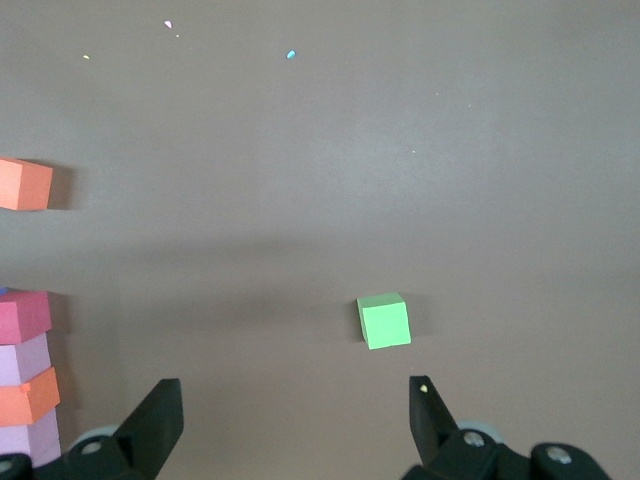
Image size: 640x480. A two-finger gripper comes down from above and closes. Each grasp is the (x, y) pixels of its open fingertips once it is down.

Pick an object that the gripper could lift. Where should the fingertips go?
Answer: [[356, 323], [410, 314]]

